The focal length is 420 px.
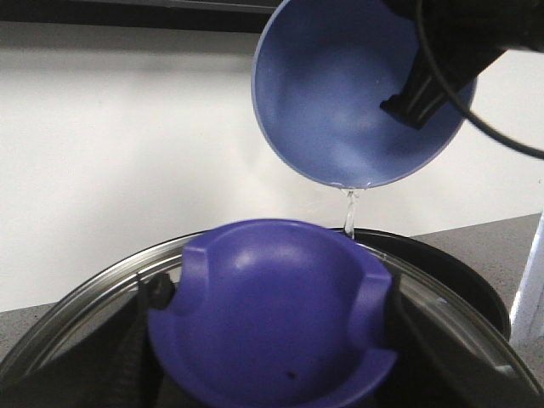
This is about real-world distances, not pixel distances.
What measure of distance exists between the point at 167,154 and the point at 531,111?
57.6 centimetres

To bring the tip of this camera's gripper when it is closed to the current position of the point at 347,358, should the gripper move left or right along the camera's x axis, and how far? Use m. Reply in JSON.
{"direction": "right", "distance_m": 0.018}

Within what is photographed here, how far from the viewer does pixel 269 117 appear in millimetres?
272

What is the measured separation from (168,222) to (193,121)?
0.127 m

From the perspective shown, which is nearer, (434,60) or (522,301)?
(434,60)

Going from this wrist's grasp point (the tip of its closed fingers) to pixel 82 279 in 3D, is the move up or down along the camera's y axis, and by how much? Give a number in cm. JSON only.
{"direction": "down", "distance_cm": 7.3}

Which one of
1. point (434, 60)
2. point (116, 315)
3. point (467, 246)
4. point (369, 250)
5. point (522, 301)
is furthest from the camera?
point (467, 246)

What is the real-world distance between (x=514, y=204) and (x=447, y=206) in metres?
0.159

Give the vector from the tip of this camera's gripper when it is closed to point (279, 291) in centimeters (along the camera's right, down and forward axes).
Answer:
(0.2, -0.5, -0.3)

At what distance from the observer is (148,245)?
505 mm

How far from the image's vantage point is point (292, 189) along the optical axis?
0.558 m

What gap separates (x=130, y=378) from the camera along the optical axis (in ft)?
0.274

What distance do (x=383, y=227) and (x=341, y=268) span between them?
564 mm

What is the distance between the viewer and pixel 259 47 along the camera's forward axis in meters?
0.248

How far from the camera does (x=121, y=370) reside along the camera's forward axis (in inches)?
3.09

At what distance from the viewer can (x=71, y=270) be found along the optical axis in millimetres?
479

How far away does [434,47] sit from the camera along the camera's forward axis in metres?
0.219

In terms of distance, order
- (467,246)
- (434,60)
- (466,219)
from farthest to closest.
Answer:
1. (466,219)
2. (467,246)
3. (434,60)

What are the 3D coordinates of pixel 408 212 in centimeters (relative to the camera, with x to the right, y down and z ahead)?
(21.4, 4.1, 66.1)

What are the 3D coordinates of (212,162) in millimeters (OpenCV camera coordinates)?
(-72, -29, 496)

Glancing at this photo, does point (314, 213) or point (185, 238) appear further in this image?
point (314, 213)

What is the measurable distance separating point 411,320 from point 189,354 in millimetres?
49

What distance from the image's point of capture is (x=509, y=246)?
67.2cm

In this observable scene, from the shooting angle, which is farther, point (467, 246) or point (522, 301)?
point (467, 246)

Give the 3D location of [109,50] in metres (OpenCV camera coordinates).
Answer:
(-0.158, -0.132, 0.408)

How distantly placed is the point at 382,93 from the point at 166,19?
19.5 centimetres

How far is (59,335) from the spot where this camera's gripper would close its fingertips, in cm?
11.8
